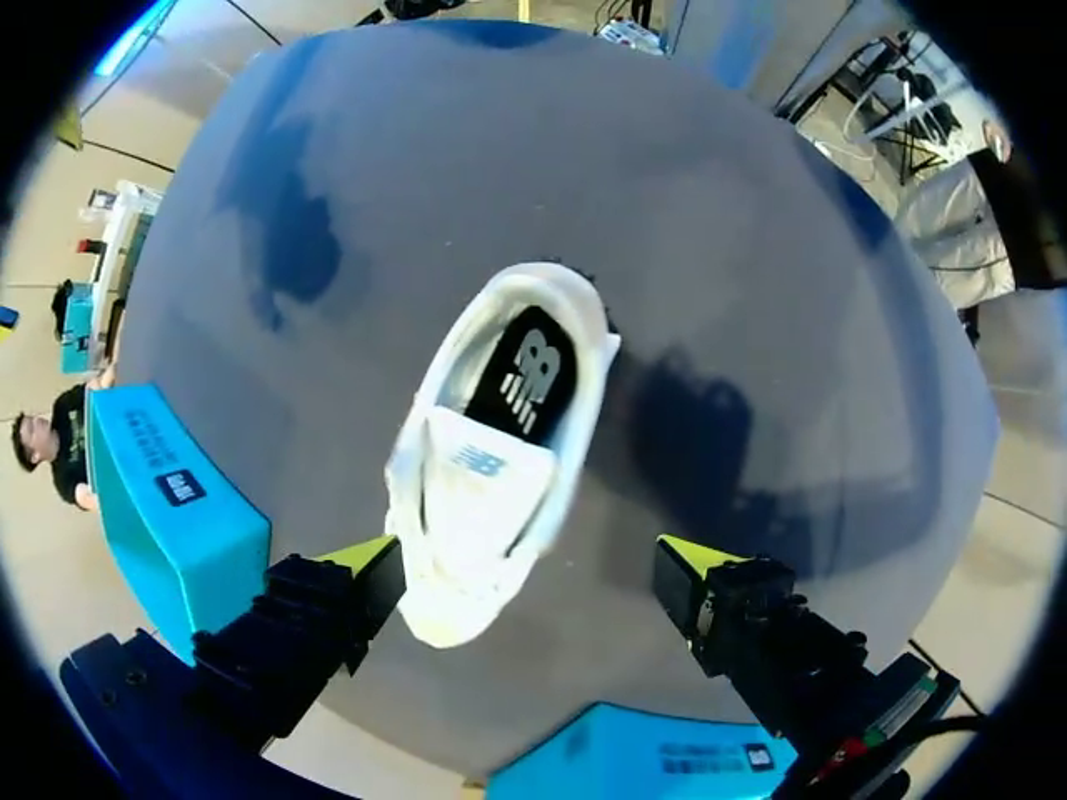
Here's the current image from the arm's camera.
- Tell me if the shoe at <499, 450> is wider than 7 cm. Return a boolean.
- true
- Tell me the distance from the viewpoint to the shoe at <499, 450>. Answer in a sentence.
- The distance from the camera to the shoe at <499, 450> is 16.3 cm.
